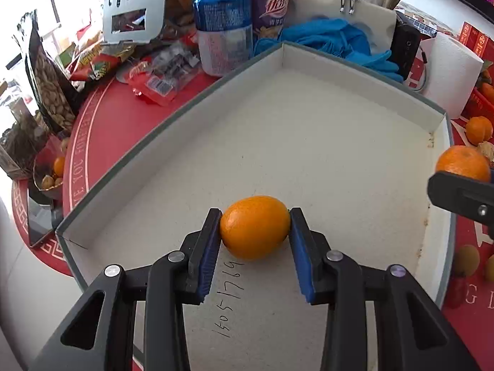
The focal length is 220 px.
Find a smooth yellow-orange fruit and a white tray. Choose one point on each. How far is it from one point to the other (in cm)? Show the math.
Smooth yellow-orange fruit: at (254, 224), depth ≈ 9.7 cm
White tray: at (304, 127), depth ≈ 18.5 cm
Offset across the image ≈ 7.1 cm
Depth offset = 18.5 − 9.7 = 8.8 cm
Total distance = √(offset across the image² + depth offset²) = √(7.1² + 8.8²) = 11.3 cm
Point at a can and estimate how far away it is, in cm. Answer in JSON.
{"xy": [223, 8], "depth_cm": 17.6}
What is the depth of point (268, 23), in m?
0.230
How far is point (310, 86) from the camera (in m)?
0.225
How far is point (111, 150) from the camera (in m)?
0.181
